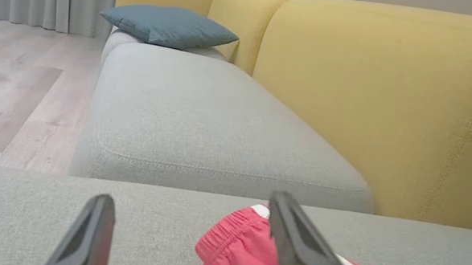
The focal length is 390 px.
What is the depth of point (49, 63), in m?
2.374
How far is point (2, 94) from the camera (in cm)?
171.7
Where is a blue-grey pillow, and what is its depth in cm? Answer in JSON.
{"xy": [176, 28], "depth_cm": 166.3}
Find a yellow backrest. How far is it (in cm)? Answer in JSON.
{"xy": [455, 100], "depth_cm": 65.3}
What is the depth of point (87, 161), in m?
0.655
